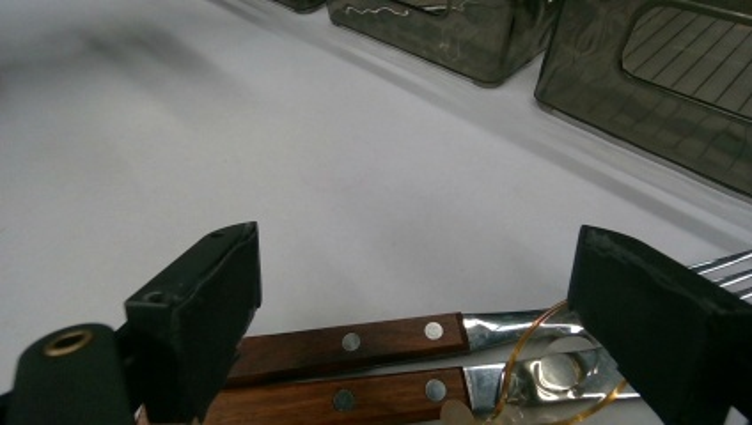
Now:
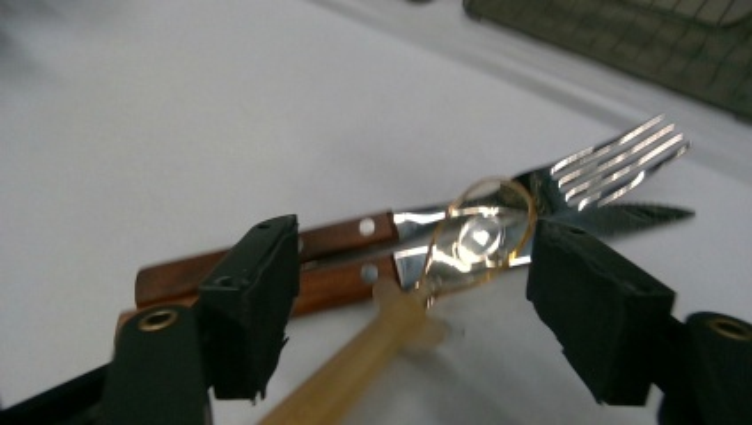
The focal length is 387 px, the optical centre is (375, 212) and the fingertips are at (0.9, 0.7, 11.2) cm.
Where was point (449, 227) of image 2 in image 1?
[531, 343]
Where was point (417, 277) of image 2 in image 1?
[490, 400]
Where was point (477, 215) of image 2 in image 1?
[567, 334]
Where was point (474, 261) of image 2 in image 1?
[561, 390]
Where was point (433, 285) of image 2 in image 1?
[514, 418]
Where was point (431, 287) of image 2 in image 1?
[511, 419]
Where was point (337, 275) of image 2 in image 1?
[398, 387]
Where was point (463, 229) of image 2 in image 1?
[548, 348]
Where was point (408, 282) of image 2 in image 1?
[480, 405]
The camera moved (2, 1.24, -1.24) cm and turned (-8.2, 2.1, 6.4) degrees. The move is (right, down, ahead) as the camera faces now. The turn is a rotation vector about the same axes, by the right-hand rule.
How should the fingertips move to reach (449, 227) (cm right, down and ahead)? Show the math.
In image 1: (531, 343)
Lens distortion: small
With the camera's turn undone = (531, 343) rotated by (8.2, -2.1, -6.4) degrees = (520, 266)
Disparity in x = 520 − 449 = 71 px
Pixels from centre = 520 − 375 = 145 px
Depth = (focal length × move right − pixels from centre × move ahead) / disparity = (387 × 2 − 145 × (-1.24)) / 71 = (774 − (-179.8)) / 71 = 953.8 / 71 = 13.4 cm
Right of the camera = (x − centre x) × depth / focal length = (449 − 375) × 13.4 / 387 = 2.6 cm
Down from the camera = (y − centre y) × depth / focal length = (227 − 212) × 13.4 / 387 = 0.5 cm
Offset = (right, down, depth) − fingertips = (2.6, 0.5, 13.4) − (0.9, 0.7, 11.2) = (1.7, -0.2, 2.2) cm
Would the fingertips close on that exact spot? no
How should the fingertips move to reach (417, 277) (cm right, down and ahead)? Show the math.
In image 1: (490, 400)
Lens distortion: small
With the camera's turn undone = (490, 400) rotated by (8.2, -2.1, -6.4) degrees = (485, 322)
Disparity in x = 485 − 417 = 68 px
Pixels from centre = 485 − 375 = 110 px
Depth = (focal length × move right − pixels from centre × move ahead) / disparity = (387 × 2 − 110 × (-1.24)) / 68 = (774 − (-136.4)) / 68 = 910.4 / 68 = 13.4 cm
Right of the camera = (x − centre x) × depth / focal length = (417 − 375) × 13.4 / 387 = 1.5 cm
Down from the camera = (y − centre y) × depth / focal length = (277 − 212) × 13.4 / 387 = 2.3 cm
Offset = (right, down, depth) − fingertips = (1.5, 2.3, 13.4) − (0.9, 0.7, 11.2) = (0.6, 1.6, 2.2) cm
Would the fingertips close on that exact spot? no
